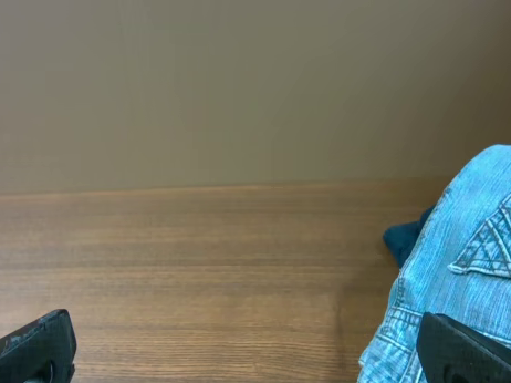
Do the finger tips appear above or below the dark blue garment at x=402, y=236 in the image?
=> below
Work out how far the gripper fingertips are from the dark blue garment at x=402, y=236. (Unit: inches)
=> 14.4 in
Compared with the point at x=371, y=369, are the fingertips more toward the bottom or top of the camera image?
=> top
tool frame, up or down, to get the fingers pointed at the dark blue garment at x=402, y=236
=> down
